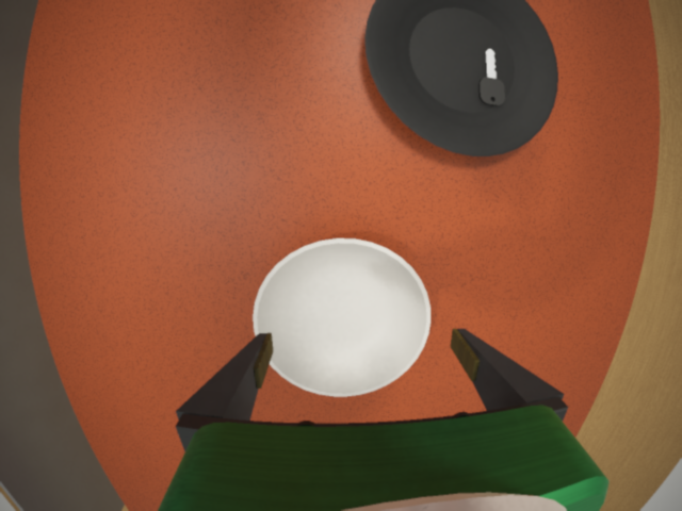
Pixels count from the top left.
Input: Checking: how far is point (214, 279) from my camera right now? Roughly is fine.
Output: 26 cm
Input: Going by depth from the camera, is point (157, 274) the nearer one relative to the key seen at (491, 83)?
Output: no
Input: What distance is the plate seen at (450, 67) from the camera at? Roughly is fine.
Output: 22 cm
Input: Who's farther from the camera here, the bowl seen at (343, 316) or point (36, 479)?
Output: point (36, 479)
